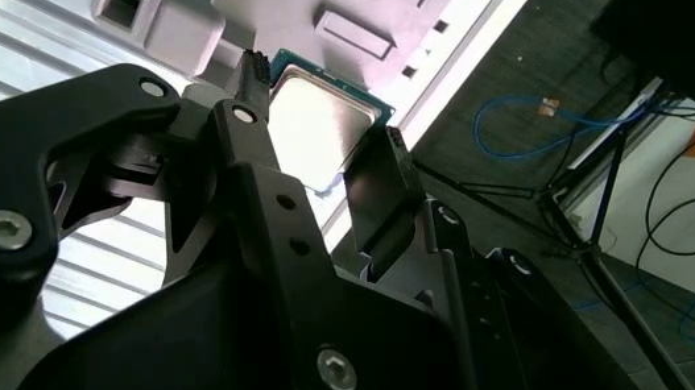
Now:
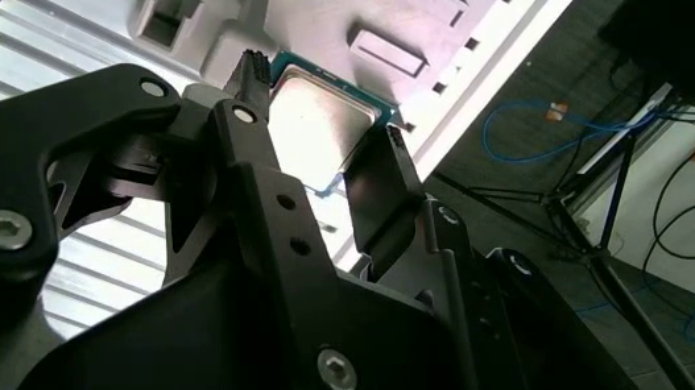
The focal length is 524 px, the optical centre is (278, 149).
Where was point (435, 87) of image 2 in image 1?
[405, 71]
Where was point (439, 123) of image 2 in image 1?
[411, 108]
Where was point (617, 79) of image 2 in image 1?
[609, 74]
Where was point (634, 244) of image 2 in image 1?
[627, 240]
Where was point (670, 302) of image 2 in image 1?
[664, 299]
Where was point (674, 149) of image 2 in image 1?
[666, 144]
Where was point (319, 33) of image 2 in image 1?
[284, 15]
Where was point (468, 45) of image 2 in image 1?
[437, 27]
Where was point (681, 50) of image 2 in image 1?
[671, 44]
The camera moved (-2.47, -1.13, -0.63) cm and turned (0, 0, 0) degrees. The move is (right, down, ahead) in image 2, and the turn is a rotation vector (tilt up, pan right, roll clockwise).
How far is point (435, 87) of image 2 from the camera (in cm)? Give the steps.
Same point in image 1: (405, 71)
Lens distortion: small
With the camera's turn undone = (405, 71) rotated by (0, 0, 0) degrees = (405, 71)
Parallax in x = 405 − 435 = -30 px
Pixels from centre = 405 − 278 = 127 px
Depth = (focal length × move right − pixels from centre × move ahead) / parallax = (524 × (-2.47) − 127 × (-0.63)) / (-30) = (-1294.28 − (-80.01)) / (-30) = -1214.27 / (-30) = 40.5 cm
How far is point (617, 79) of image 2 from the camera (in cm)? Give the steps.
Same point in image 1: (609, 74)
Lens distortion: small
With the camera's turn undone = (609, 74) rotated by (0, 0, 0) degrees = (609, 74)
Parallax in x = 609 − 617 = -8 px, too small to triangulate
Depth by eye ≈ 128.5 cm
